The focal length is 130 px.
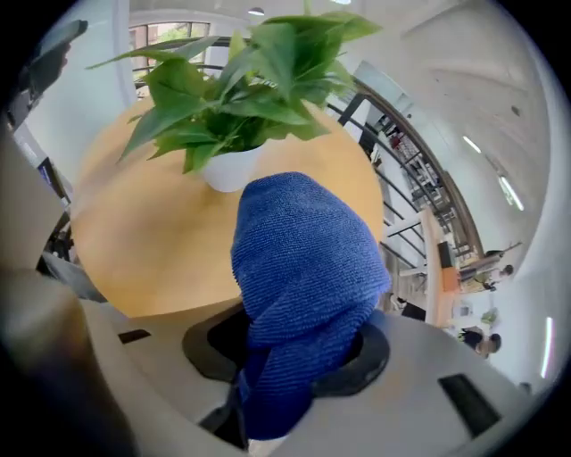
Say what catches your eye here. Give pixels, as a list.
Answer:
- bunched blue cloth (303, 267)

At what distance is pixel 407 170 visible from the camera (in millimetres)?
800

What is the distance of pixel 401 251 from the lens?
158.0cm

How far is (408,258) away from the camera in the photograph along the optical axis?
5.226 feet
